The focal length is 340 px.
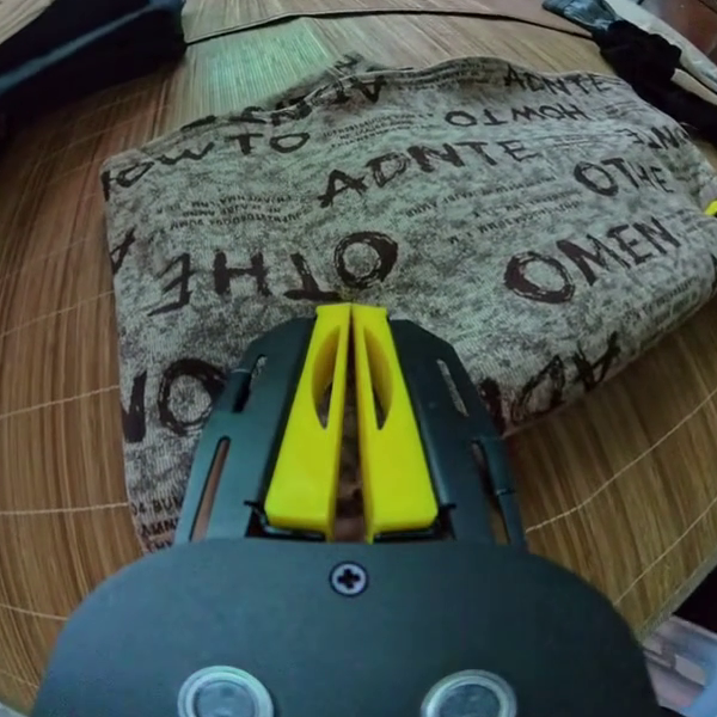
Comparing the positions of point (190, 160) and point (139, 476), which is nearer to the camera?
point (139, 476)

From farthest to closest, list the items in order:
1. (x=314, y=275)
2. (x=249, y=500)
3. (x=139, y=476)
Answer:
(x=314, y=275), (x=139, y=476), (x=249, y=500)

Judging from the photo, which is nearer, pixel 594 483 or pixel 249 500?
pixel 249 500

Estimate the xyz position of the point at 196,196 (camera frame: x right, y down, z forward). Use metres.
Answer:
(-0.109, -0.106, 0.193)

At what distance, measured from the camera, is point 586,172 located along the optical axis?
0.21 metres

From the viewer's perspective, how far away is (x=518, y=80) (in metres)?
0.27

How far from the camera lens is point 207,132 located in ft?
0.71

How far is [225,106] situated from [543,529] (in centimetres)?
43.3

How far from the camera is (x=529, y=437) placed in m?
0.17

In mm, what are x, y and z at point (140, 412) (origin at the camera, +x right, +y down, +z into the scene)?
(-105, 29, 143)

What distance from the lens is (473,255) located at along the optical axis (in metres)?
0.18

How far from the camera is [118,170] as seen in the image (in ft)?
0.67

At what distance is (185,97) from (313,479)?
1.391 feet

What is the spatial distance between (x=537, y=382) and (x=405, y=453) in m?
0.10

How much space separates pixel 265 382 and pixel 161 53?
547 millimetres

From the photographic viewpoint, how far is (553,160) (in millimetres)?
212

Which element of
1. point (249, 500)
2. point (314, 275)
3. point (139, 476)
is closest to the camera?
point (249, 500)

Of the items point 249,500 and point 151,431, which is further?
point 151,431

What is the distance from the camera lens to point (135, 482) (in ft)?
0.42

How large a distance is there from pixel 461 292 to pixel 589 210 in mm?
128

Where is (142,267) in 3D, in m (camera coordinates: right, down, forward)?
(-0.135, -0.054, 0.180)

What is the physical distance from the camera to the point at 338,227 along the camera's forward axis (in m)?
0.19

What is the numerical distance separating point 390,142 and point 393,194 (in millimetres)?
64
